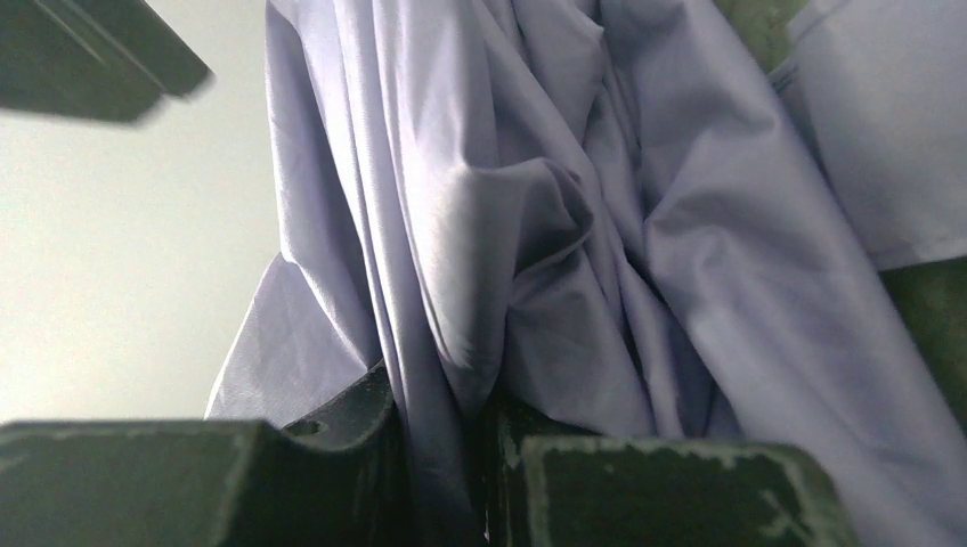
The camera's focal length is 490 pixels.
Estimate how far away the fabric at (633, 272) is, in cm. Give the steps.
Actual size ≈ 12.3 cm
Opposite edges: (267, 272), (875, 272)
Size in the image = 875 - 267 = 608 px
Depth = focal length * actual size / size in the image = 490 * 12.3 / 608 = 9.9 cm
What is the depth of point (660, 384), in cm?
8.9
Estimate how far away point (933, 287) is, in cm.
6.3
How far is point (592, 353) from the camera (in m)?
0.088
